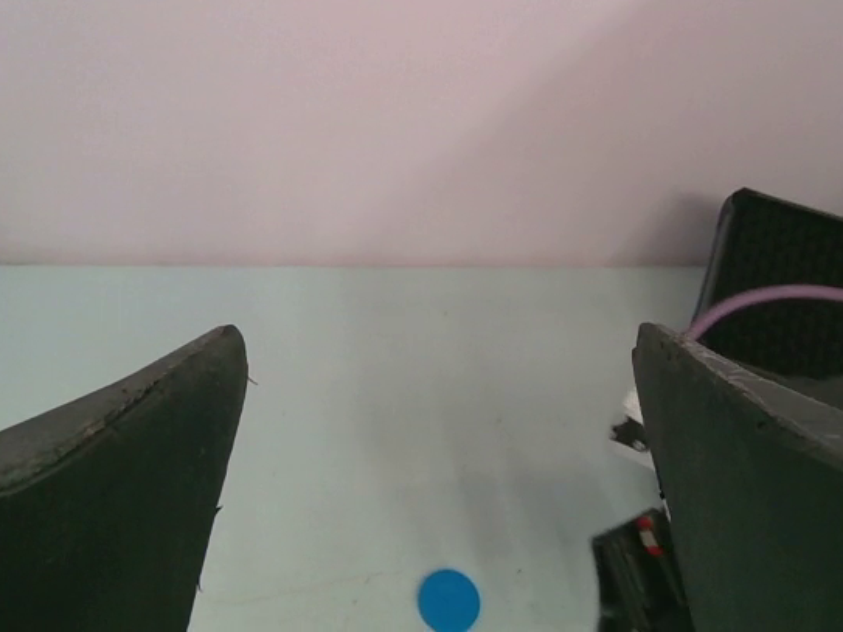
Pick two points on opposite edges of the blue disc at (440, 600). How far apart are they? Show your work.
Physical size ~ 4.9 cm
Edges: (418, 600), (478, 600)
Apparent size = 478 - 418 = 60 px
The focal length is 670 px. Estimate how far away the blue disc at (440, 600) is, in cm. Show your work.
Depth = focal length * physical size / apparent size = 670 * 4.9 / 60 = 54.7 cm
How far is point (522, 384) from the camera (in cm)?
72.7
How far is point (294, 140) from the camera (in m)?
0.714
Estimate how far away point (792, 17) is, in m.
0.743
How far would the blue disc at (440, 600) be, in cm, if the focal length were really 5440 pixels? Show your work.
Depth = focal length * physical size / apparent size = 5440 * 4.9 / 60 = 444.3 cm
